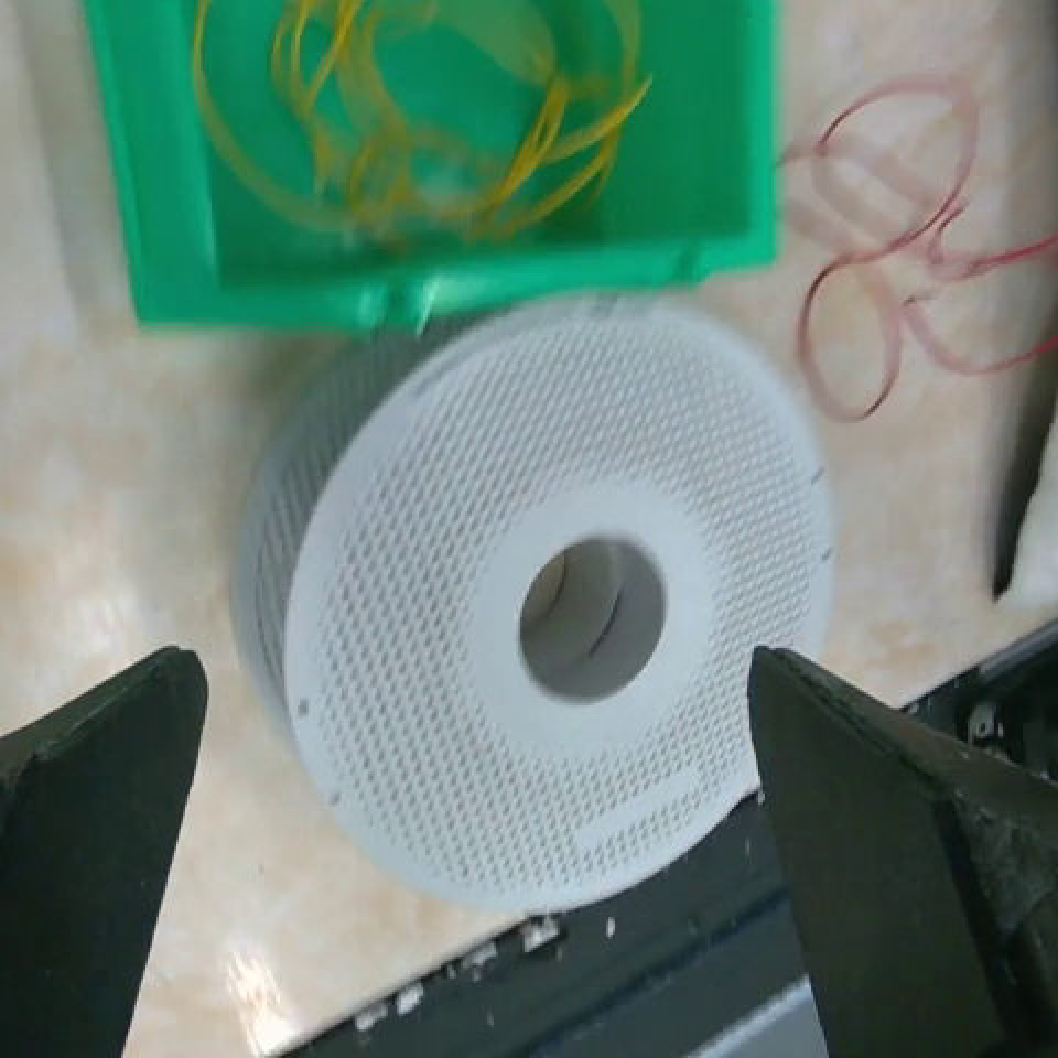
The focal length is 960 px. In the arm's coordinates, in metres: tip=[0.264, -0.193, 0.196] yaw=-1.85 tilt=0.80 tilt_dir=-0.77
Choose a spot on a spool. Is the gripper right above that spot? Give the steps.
Spool: at (538, 538)
Spot straight below the gripper: (227, 497)
Error right in the picture ≈ 0.078 m
Error up in the picture ≈ -0.008 m
Picture right, in the arm's axes = (cos(yaw), sin(yaw)) = (cos(-1.85), sin(-1.85)) = (-0.276, -0.961)
Picture up, in the arm's axes = (-sin(yaw), cos(yaw)) = (0.961, -0.276)
Move = error right × picture right + error up × picture up = 0.078 × (-0.276, -0.961) + (-0.008) × (0.961, -0.276) = (-0.029, -0.073) m
New position = tip + move = (0.264, -0.193) + (-0.029, -0.073) = (0.235, -0.266) m
Length of the move = √((-0.029)² + (-0.073)²) = 0.079 m
Lined up (within 0.02 m)? 0.079 ≥ 0.02, so no
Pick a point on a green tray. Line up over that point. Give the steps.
Green tray: at (267, 287)
Spot straight below the gripper: (227, 497)
Error right in the picture ≈ 0.001 m
Error up in the picture ≈ 0.063 m
Picture right, in the arm's axes = (cos(yaw), sin(yaw)) = (cos(-1.85), sin(-1.85)) = (-0.276, -0.961)
Picture up, in the arm's axes = (-sin(yaw), cos(yaw)) = (0.961, -0.276)
Move = error right × picture right + error up × picture up = 0.001 × (-0.276, -0.961) + 0.063 × (0.961, -0.276) = (0.060, -0.018) m
New position = tip + move = (0.264, -0.193) + (0.060, -0.018) = (0.324, -0.211) m
Length of the move = √(0.060² + (-0.018)²) = 0.063 m
Lined up before the move (within 0.02 m)? 0.063 ≥ 0.02, so no
